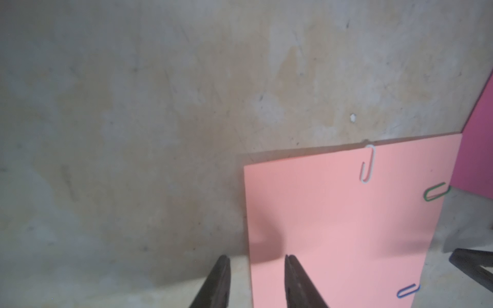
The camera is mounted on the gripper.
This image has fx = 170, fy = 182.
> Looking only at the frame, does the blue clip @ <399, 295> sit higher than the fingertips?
No.
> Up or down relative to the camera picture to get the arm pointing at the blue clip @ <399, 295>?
Go down to aim at the blue clip @ <399, 295>.
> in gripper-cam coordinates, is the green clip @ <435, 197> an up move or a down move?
Should be up.
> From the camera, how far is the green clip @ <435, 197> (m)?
0.122 meters, roughly.
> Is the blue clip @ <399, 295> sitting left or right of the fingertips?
Right, as far as I can tell.
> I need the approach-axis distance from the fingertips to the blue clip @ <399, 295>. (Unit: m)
Still 0.020 meters.
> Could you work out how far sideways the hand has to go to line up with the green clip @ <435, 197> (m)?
0.130 meters right, more or less.
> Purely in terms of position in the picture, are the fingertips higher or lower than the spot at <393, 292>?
The fingertips are higher in the picture.
